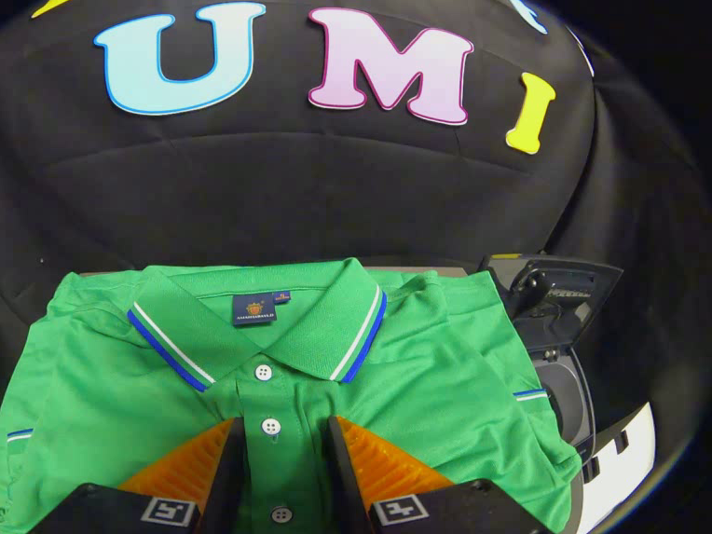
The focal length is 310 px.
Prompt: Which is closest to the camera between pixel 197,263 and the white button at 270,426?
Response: Closer: the white button at 270,426

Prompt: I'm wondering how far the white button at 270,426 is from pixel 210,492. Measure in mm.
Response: About 69 mm, straight-line.

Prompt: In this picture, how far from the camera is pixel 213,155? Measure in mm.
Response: Roughly 530 mm.

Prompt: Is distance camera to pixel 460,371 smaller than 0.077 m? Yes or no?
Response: No

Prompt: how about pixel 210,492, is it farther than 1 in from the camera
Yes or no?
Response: Yes

